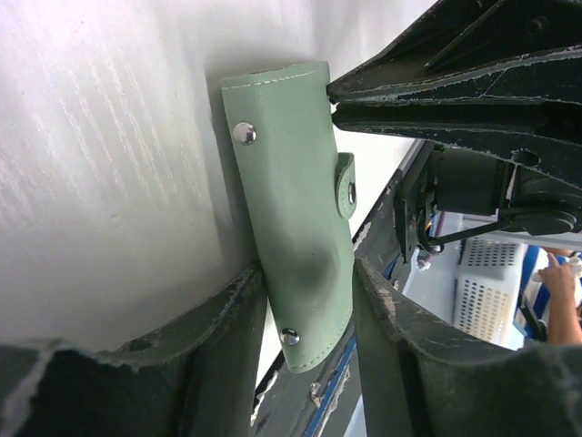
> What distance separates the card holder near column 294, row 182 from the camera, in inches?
5.2 inches or so.
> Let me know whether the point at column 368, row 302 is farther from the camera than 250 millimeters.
No.
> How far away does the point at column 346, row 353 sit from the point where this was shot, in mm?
I'd estimate 245 millimeters.
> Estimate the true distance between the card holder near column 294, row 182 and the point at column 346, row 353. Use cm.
Around 15.3 centimeters.
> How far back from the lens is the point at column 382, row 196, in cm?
The camera is 28.3 centimeters from the point at column 382, row 196.
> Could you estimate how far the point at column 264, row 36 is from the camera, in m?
Looks like 0.138 meters.
